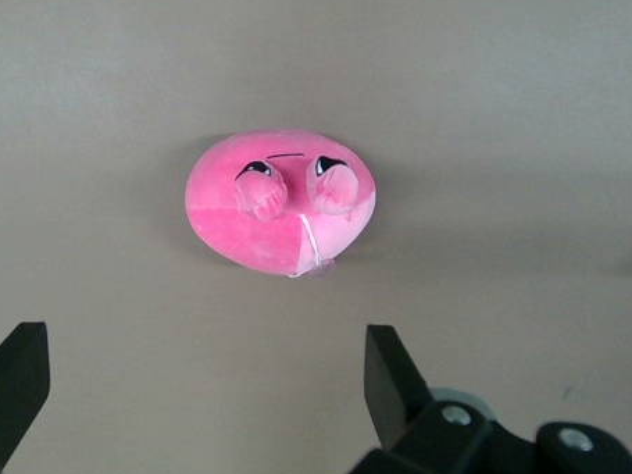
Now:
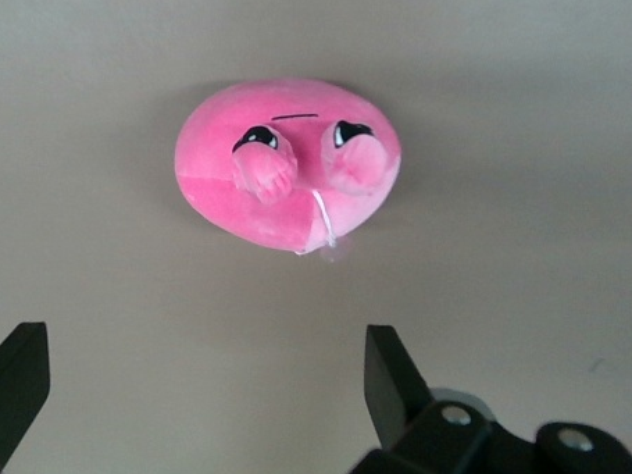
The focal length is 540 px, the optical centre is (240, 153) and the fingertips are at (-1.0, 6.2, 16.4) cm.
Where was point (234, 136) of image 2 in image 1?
[235, 171]
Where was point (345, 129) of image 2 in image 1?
[324, 162]
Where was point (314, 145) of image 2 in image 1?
[301, 177]
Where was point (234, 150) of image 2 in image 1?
[235, 179]
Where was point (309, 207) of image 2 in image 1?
[298, 230]
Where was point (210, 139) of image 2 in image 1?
[216, 175]
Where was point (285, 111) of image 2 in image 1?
[277, 151]
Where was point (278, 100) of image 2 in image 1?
[272, 143]
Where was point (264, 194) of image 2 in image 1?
[260, 211]
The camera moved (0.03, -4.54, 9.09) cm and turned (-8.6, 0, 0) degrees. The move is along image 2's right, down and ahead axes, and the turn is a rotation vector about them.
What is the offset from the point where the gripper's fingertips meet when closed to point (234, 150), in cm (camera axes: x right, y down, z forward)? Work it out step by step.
Same point in image 1: (235, 179)
Lens distortion: small
With the camera's turn undone = (235, 179) rotated by (8.6, 0, 0) degrees = (235, 98)
Shift in y = 98 − 150 = -52 px
Pixels from centre = 98 − 153 = -55 px
Depth = (focal length × move down − pixels from centre × move ahead) / shift = (540 × (-4.54) − (-55) × 9.09) / (-52) = (-2451.6 − (-499.95)) / (-52) = -1951.65 / (-52) = 37.5 cm
Right of the camera = (x − centre x) × depth / focal length = (234 − 240) × 37.5 / 540 = -0.4 cm
Down from the camera = (y − centre y) × depth / focal length = (150 − 153) × 37.5 / 540 = -0.2 cm
Offset = (right, down, depth) − fingertips = (-0.4, -0.2, 37.5) − (-1.0, 6.2, 16.4) = (0.6, -6.4, 21.1) cm
If I closed now, would that point be between the fingertips? no
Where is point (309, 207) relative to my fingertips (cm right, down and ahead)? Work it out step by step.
Same point in image 1: (298, 230)
Lens distortion: small
With the camera's turn undone = (298, 230) rotated by (8.6, 0, 0) degrees = (297, 148)
Shift in y = 148 − 207 = -59 px
Pixels from centre = 148 − 153 = -5 px
Depth = (focal length × move down − pixels from centre × move ahead) / shift = (540 × (-4.54) − (-5) × 9.09) / (-59) = (-2451.6 − (-45.45)) / (-59) = -2406.15 / (-59) = 40.8 cm
Right of the camera = (x − centre x) × depth / focal length = (309 − 240) × 40.8 / 540 = 5.2 cm
Down from the camera = (y − centre y) × depth / focal length = (207 − 153) × 40.8 / 540 = 4.1 cm
Offset = (right, down, depth) − fingertips = (5.2, 4.1, 40.8) − (-1.0, 6.2, 16.4) = (6.2, -2.1, 24.4) cm
If I closed now, would that point be between the fingertips? no
